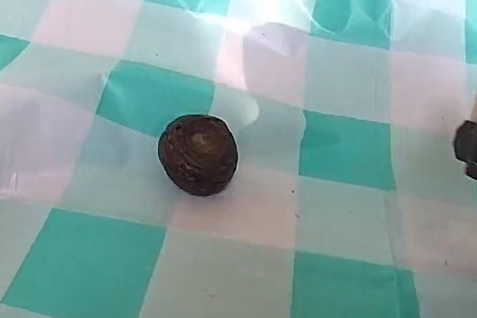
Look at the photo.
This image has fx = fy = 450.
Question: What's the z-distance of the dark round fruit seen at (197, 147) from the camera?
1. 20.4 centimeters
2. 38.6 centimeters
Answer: 1

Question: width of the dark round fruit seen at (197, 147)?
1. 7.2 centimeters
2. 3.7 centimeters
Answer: 2

